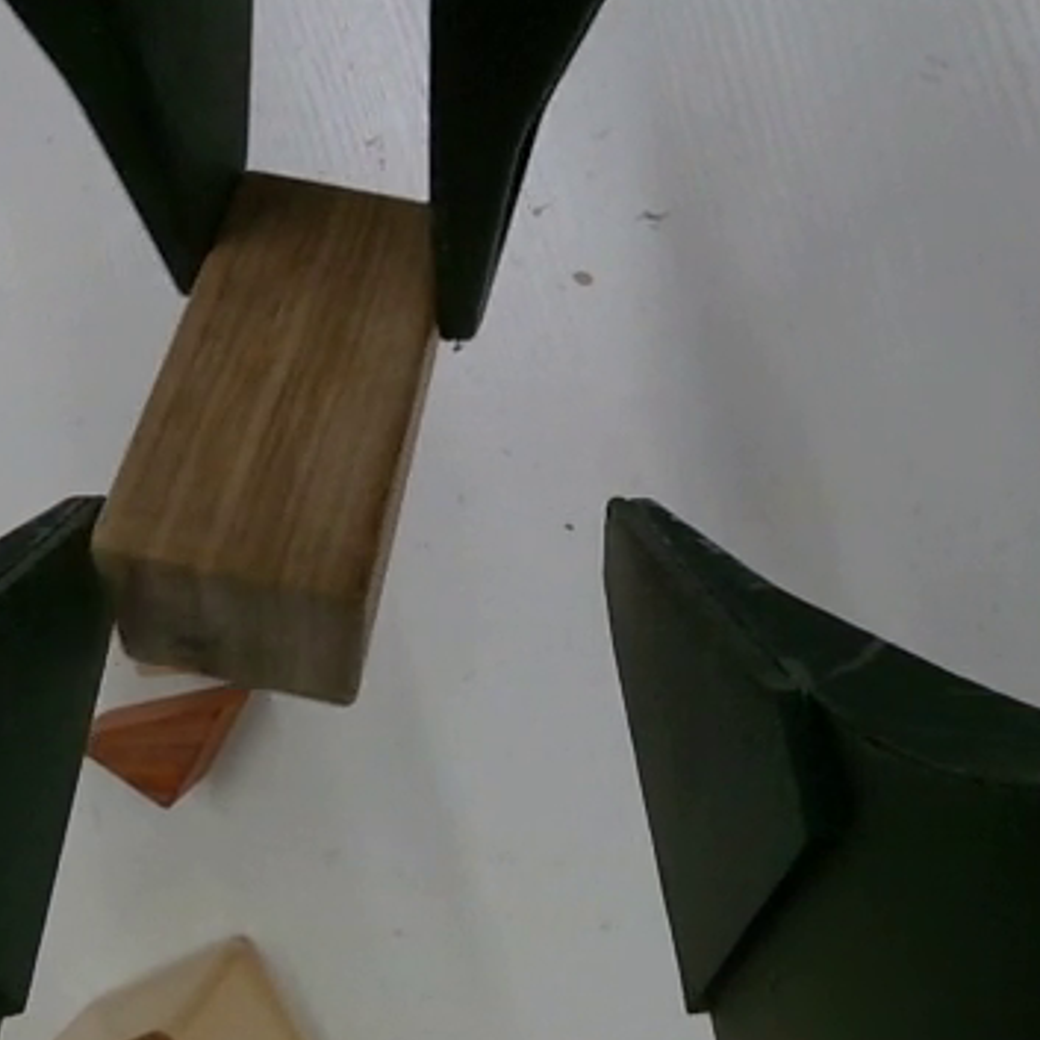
Q: If a banner gradually covered the image from the bottom up, which of the tan wooden cuboid at column 201, row 1023 or the longer tan cuboid at column 248, row 522 would be hidden first?
A) the longer tan cuboid B) the tan wooden cuboid
A: B
Q: If a crop mistakenly cut the longer tan cuboid at column 248, row 522 out of the photo, which half was kept, left or right?
A) left B) right
A: B
Q: If the longer tan cuboid at column 248, row 522 slid sideways at a constant speed, which way, right or left, would get it out of the photo sooner?
A) left B) right
A: A
